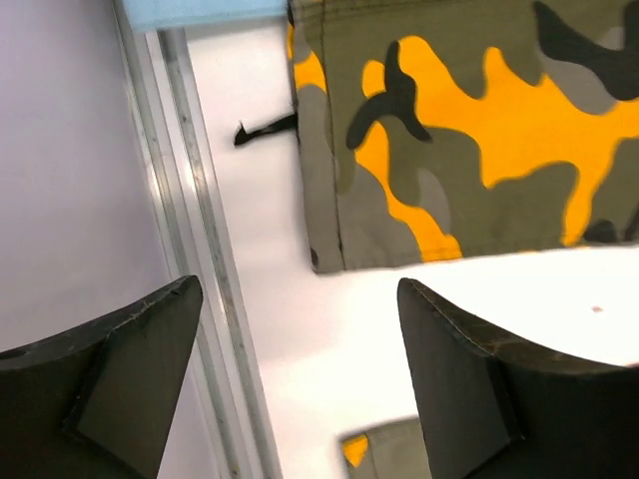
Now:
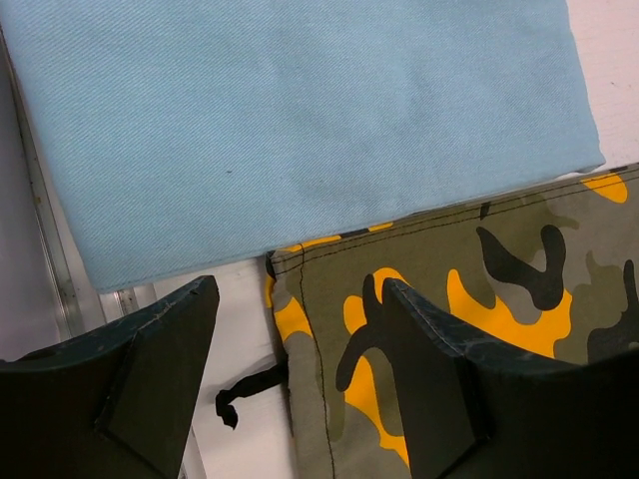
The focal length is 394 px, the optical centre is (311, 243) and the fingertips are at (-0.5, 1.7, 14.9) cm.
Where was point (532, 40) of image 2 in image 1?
out of view
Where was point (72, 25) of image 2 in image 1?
out of view
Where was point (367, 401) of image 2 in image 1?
[379, 165]
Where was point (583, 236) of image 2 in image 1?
out of view
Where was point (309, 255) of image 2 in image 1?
[330, 6]
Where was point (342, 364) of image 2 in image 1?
[355, 125]
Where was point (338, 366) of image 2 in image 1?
[350, 126]
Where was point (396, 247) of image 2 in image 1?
[430, 14]
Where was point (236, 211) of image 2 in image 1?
out of view
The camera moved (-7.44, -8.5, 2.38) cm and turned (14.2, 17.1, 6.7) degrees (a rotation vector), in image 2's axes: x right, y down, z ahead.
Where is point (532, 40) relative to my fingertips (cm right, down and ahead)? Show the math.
Match in image 1: out of view, so can't triangulate
Depth by eye: about 26.0 cm
Right of the camera: about 14.8 cm
Down from the camera: about -13.6 cm
From the fingertips = (right, down, depth) - fingertips = (14.8, -13.6, 26.0) - (-0.5, 1.7, 14.9) = (15.3, -15.3, 11.1) cm
Is that point where the fingertips would close? no
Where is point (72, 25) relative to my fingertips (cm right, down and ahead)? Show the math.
Match in image 1: out of view, so can't triangulate
Depth by eye: about 17.1 cm
Right of the camera: about -10.6 cm
Down from the camera: about -9.6 cm
From the fingertips = (right, down, depth) - fingertips = (-10.6, -9.6, 17.1) - (-0.5, 1.7, 14.9) = (-10.1, -11.3, 2.2) cm
Is that point where the fingertips would close? no
